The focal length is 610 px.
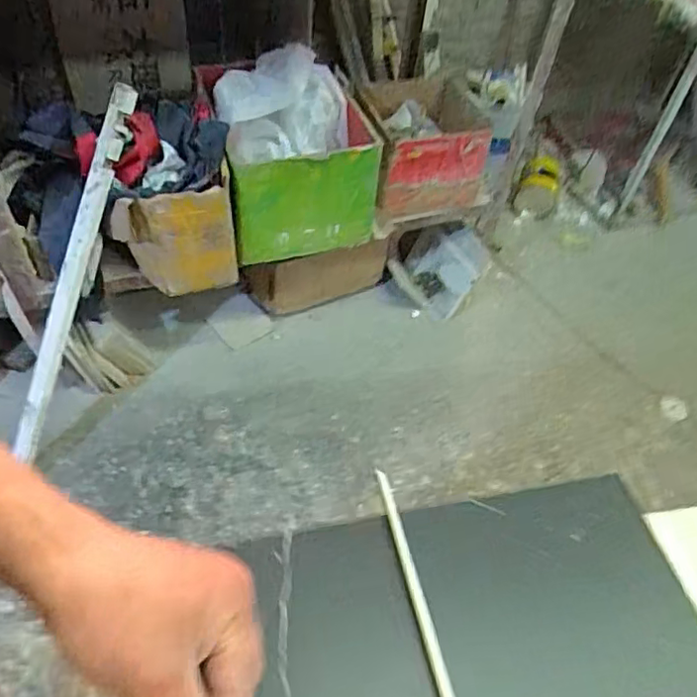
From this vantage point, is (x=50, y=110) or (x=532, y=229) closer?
(x=50, y=110)

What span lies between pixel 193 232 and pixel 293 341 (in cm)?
55.5

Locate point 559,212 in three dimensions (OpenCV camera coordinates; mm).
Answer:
(743, -478, 2144)

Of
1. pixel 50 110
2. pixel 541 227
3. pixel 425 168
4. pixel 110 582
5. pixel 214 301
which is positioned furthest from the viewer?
pixel 541 227

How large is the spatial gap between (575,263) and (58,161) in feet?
5.10

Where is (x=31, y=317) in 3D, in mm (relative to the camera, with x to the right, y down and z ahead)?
(-721, -71, 1386)

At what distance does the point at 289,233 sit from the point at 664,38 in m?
1.68

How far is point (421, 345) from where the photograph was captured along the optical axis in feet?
5.77

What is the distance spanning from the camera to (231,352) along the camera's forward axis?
1660 mm

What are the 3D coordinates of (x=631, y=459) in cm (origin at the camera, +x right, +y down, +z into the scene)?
(72.8, 28.7, 157.1)

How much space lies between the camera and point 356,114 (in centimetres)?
137.4

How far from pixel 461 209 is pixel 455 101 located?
336mm

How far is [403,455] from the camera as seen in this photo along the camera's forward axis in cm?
153.3

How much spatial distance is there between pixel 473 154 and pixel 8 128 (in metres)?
1.04

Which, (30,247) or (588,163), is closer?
(30,247)

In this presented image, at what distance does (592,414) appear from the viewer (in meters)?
1.64

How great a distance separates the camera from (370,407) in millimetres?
1624

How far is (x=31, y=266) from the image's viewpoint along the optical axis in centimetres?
128.3

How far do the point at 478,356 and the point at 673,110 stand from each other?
0.96 meters

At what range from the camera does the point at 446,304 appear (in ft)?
5.92

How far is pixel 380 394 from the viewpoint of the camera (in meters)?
1.65

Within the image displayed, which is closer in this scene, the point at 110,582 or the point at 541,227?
the point at 110,582

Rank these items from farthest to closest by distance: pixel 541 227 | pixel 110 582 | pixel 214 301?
pixel 541 227 > pixel 214 301 > pixel 110 582
